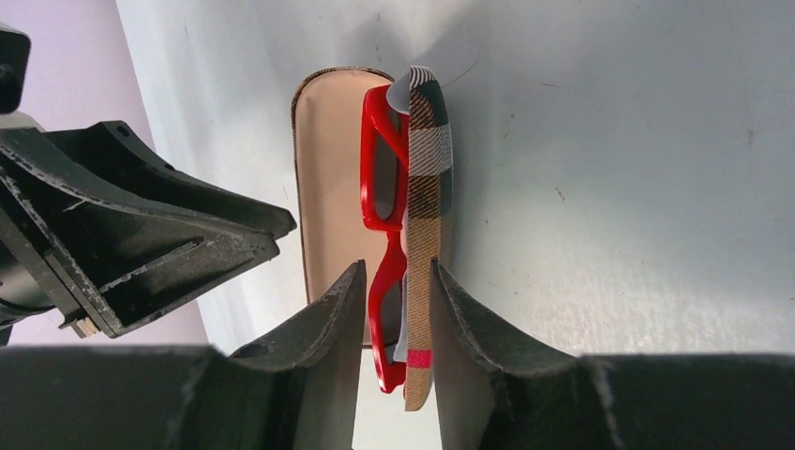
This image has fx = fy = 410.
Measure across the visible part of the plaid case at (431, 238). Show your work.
Physical span ≈ 1.6 cm
Opposite edges: (407, 238), (446, 239)
Span in pixels = √((446 − 407)² + (239 − 238)²) = 39 px
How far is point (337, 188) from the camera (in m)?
0.208
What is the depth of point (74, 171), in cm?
17.9
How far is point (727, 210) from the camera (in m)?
0.118
